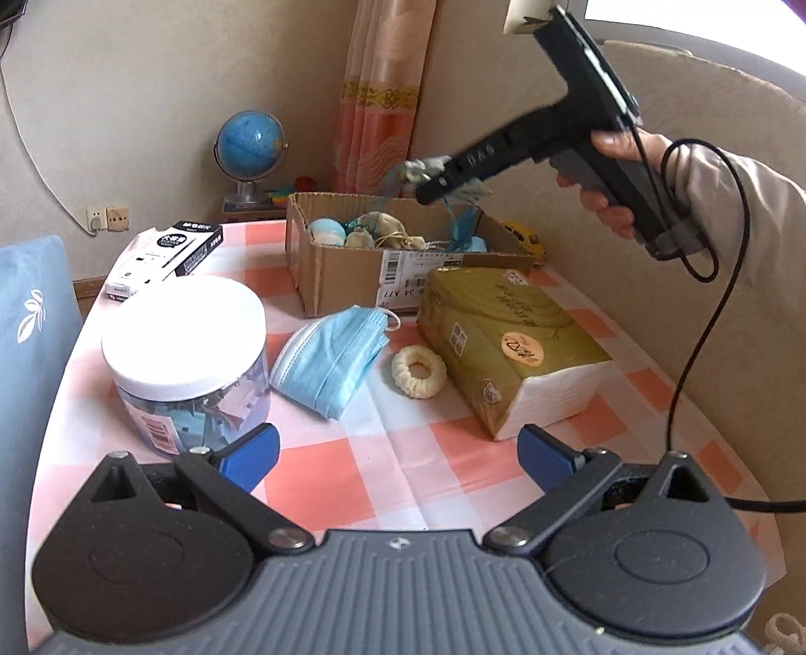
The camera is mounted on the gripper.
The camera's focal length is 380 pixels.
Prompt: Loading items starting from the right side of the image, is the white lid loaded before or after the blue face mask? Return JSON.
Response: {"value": "after"}

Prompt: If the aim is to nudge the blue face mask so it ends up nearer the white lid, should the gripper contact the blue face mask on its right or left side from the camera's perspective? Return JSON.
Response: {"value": "right"}

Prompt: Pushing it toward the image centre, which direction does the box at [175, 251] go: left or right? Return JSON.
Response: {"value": "right"}

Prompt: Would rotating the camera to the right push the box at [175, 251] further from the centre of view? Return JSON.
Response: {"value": "yes"}

